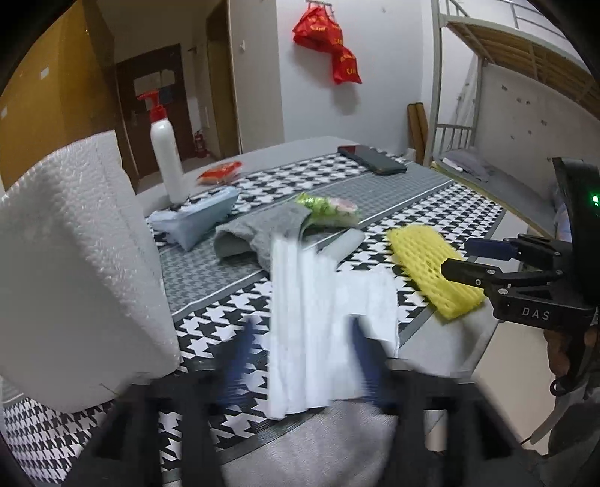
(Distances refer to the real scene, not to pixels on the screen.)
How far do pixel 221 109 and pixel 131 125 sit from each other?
165.2cm

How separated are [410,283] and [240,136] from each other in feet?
7.073

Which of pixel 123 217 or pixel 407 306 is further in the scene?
pixel 407 306

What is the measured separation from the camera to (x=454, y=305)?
16.4cm

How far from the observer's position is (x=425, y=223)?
27.0 centimetres

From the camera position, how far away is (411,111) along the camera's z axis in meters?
1.705

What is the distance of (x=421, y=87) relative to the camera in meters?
1.607

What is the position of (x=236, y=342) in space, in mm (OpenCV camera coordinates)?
(-27, 34, 89)

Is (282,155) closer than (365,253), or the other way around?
(365,253)

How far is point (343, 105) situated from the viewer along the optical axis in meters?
1.360

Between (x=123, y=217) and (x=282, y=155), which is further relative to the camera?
(x=282, y=155)

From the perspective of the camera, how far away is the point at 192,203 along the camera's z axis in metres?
0.341

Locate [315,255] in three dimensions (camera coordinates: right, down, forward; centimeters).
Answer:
(1.2, -0.5, 21.6)

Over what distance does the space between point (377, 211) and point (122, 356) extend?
1.022 feet

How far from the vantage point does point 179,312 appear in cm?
18.5

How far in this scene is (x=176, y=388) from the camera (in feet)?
0.205

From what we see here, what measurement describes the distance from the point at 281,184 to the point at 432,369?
33.0cm
